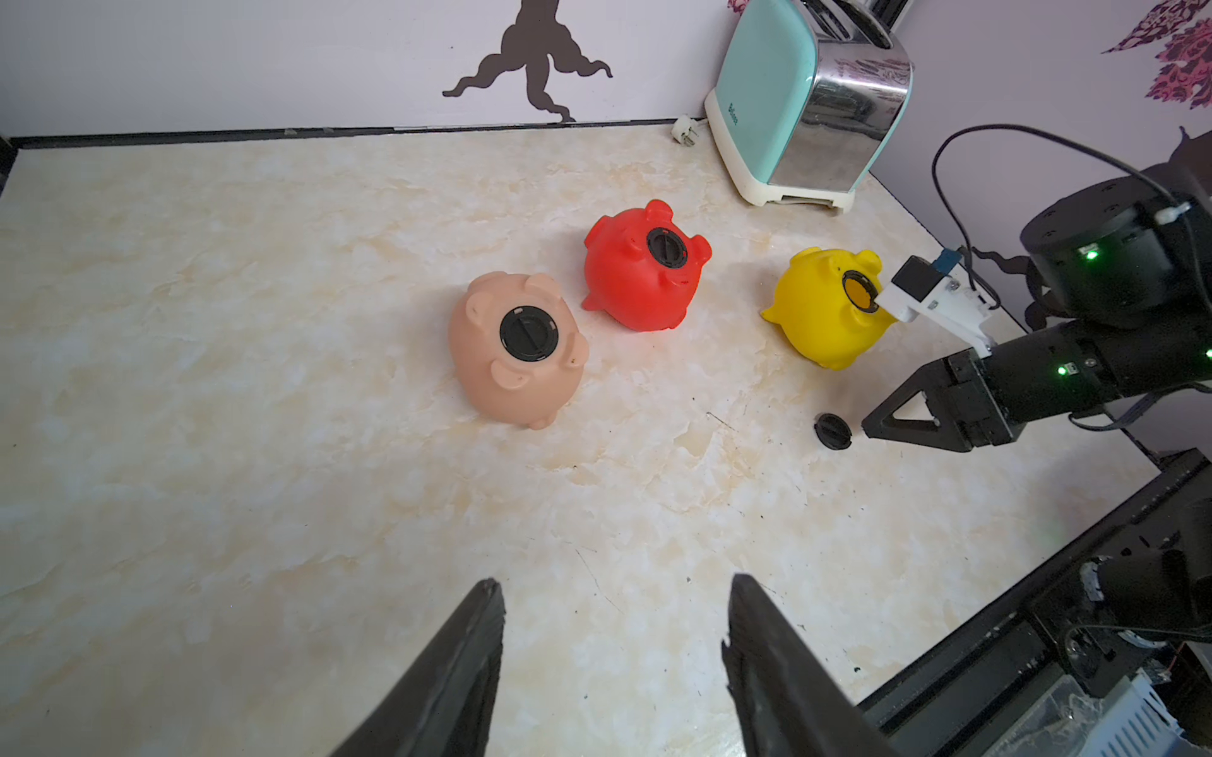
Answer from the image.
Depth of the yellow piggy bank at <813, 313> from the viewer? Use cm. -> 43.6 centimetres
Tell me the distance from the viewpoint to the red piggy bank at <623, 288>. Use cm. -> 38.9 centimetres
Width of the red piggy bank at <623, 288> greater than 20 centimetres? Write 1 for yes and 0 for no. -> 0
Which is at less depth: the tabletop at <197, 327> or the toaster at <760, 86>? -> the tabletop
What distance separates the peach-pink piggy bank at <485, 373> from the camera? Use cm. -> 30.4 centimetres
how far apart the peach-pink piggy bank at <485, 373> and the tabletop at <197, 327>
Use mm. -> 280 millimetres
